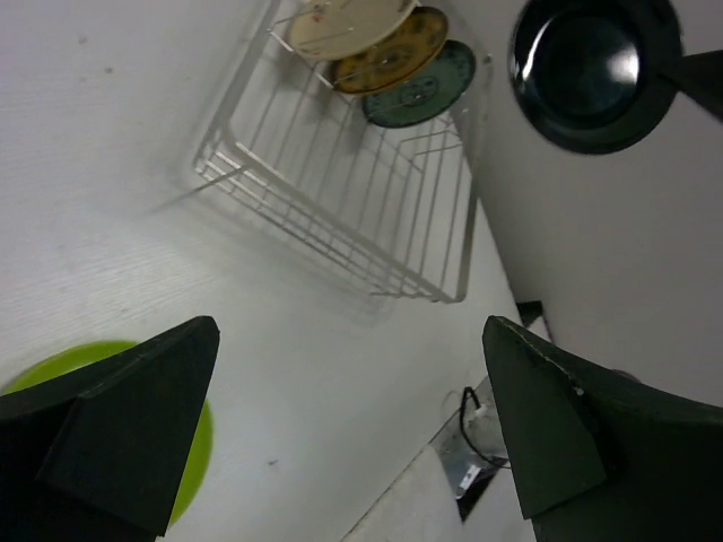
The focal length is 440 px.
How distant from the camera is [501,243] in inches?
33.63

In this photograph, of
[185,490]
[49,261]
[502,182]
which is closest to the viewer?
[49,261]

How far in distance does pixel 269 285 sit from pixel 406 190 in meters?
0.268

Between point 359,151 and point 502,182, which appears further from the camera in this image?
point 502,182

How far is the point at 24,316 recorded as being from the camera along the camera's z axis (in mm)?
291

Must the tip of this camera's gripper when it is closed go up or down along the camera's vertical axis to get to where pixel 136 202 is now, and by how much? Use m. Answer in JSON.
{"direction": "up", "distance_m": 0.076}

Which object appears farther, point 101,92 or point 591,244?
point 591,244

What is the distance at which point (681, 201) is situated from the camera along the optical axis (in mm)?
642

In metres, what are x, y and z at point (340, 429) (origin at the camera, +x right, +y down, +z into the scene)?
(-0.025, 0.161, 0.465)

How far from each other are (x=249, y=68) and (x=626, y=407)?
466 millimetres

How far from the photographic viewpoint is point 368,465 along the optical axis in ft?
1.593

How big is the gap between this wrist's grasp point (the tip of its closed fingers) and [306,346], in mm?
312

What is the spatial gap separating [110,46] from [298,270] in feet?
0.826

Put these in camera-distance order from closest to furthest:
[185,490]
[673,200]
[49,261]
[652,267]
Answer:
1. [49,261]
2. [185,490]
3. [673,200]
4. [652,267]

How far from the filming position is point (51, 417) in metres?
0.073

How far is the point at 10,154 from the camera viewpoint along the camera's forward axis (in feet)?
0.982

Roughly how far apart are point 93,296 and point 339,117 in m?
0.346

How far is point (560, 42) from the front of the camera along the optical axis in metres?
0.350

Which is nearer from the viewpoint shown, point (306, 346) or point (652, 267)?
point (306, 346)

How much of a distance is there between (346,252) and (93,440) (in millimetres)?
435

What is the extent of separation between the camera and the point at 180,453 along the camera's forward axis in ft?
0.397

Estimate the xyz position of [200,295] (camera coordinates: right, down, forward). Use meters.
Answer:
(-0.142, 0.016, 0.380)

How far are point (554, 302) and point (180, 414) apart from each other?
81.5cm

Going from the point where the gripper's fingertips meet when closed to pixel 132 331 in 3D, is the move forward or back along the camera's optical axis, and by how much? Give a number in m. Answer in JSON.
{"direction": "forward", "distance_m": 0.187}

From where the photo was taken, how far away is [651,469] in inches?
2.43

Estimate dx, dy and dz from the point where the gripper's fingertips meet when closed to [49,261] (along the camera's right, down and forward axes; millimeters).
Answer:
(-215, -27, 156)

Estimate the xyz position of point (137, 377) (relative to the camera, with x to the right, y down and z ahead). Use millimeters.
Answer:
(-51, 23, 99)
